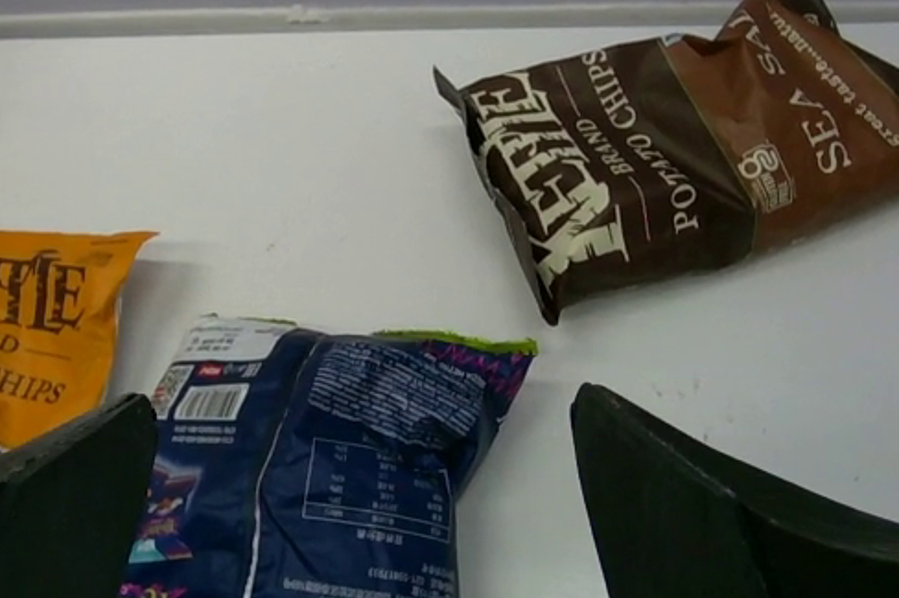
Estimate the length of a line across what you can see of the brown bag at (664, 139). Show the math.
Real size ≈ 21.1 cm
Endpoints: (491, 198), (888, 64)
Apparent size = √((888 - 491)² + (198 - 64)²) = 419 px
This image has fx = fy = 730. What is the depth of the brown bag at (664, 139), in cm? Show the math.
Depth = focal length · real size / apparent size = 730 · 21.1 / 419 = 36.8 cm
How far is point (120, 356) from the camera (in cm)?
42.6
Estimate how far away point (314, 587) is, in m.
0.283
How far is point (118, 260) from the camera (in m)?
0.404
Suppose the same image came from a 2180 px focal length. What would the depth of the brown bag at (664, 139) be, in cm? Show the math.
Depth = focal length · real size / apparent size = 2180 · 21.1 / 419 = 109.8 cm
